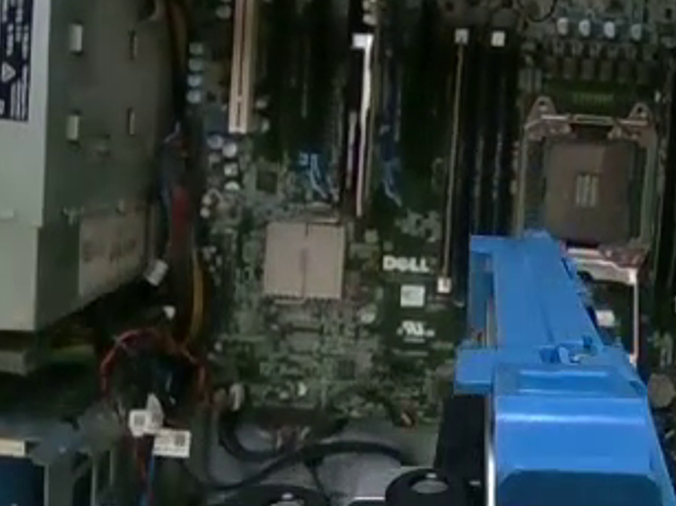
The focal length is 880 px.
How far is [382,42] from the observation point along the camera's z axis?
0.43 m

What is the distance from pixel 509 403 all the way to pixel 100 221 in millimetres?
346

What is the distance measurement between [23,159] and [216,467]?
0.26 metres

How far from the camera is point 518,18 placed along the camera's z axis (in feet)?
1.55

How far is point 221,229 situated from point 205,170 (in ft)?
0.12

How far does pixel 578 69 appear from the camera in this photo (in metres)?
0.47

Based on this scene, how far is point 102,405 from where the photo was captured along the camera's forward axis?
1.544 ft

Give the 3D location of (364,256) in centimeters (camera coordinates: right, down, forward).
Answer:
(1.6, 0.1, 51.2)

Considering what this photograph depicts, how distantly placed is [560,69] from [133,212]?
244 millimetres

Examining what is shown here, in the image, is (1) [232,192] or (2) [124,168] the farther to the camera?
(1) [232,192]

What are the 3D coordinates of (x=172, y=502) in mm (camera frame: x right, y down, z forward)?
(-90, 139, 523)

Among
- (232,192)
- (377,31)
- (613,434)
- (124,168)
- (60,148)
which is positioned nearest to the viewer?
(613,434)

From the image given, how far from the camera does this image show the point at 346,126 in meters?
0.50

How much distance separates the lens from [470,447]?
136 millimetres

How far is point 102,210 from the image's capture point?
43.7 cm

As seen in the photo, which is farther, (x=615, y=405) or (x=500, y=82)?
(x=500, y=82)

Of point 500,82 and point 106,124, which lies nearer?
point 106,124

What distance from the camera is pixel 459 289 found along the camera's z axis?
506 millimetres

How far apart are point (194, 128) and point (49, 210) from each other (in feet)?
0.46

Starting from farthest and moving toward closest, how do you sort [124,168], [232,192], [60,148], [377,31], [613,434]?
[232,192] > [124,168] > [377,31] > [60,148] > [613,434]

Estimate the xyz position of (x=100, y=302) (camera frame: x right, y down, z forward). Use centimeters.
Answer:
(-12.7, 2.5, 50.1)

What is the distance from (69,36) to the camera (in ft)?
1.25

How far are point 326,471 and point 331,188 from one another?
0.17m
